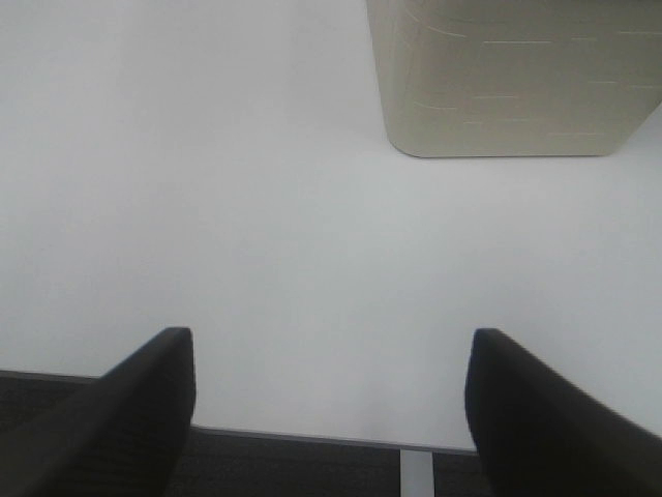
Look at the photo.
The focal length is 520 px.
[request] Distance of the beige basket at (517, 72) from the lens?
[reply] 0.355 meters
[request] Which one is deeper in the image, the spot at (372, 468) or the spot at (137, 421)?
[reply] the spot at (372, 468)
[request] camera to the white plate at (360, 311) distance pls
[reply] I can't find the white plate in this picture.
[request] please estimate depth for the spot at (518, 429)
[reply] 0.095 meters
